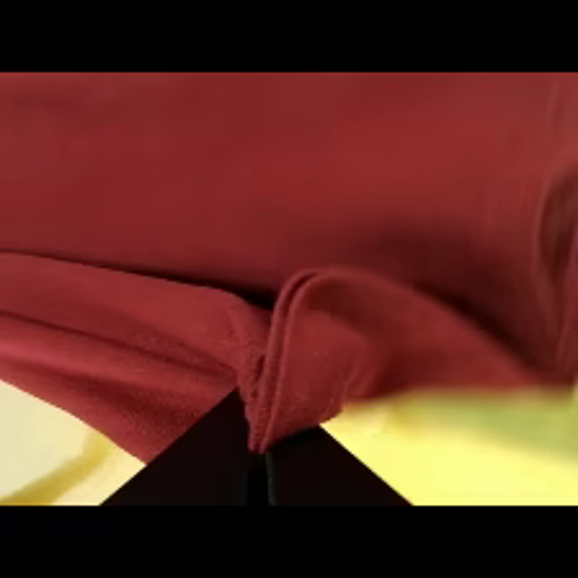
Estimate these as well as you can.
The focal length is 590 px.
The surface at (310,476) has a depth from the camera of 5.2 inches.
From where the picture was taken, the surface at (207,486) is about 5.0 inches away.
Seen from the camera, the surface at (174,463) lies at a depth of 5.3 inches.
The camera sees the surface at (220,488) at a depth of 5.0 inches.
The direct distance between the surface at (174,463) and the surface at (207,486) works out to 0.5 inches.
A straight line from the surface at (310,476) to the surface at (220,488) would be 0.8 inches long.
